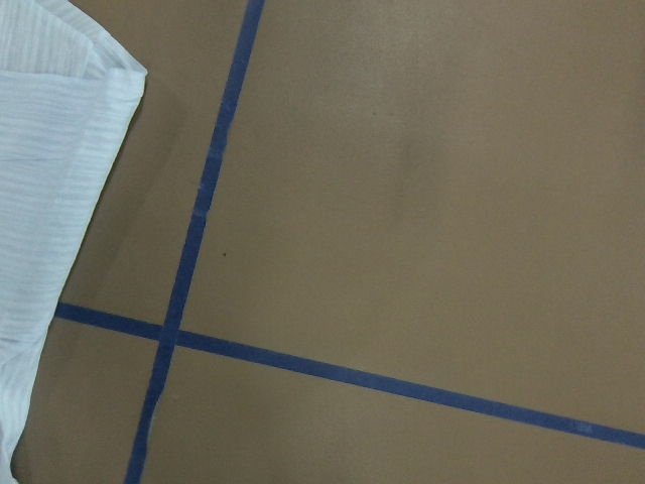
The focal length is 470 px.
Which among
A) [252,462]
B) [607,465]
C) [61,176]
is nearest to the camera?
[61,176]

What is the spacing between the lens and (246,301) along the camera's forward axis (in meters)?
0.29

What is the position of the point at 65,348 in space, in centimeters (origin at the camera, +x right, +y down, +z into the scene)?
(-15.8, 6.6, 28.5)

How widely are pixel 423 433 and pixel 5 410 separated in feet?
0.83

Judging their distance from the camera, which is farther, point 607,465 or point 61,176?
point 607,465

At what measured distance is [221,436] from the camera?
29.3cm

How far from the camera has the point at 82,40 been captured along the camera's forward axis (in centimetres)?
28.0

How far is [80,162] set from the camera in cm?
26.3

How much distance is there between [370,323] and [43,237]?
0.666ft

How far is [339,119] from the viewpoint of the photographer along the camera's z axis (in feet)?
0.97

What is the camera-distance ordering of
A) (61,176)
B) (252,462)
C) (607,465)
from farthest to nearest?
(607,465) → (252,462) → (61,176)

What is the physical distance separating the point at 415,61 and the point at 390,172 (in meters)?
0.07

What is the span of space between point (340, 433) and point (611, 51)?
12.14 inches

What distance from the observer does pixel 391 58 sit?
0.30m

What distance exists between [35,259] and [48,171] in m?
0.05

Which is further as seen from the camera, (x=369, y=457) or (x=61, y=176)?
(x=369, y=457)

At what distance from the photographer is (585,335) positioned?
1.023 ft

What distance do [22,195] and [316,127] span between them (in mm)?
182

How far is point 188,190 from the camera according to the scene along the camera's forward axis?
0.29 m

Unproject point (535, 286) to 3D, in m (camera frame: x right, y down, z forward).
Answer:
(0.140, 0.031, 0.308)

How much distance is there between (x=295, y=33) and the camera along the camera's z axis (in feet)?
0.96

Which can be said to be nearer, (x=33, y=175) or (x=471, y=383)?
(x=33, y=175)

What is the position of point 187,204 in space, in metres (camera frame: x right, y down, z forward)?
(-0.084, -0.023, 0.290)
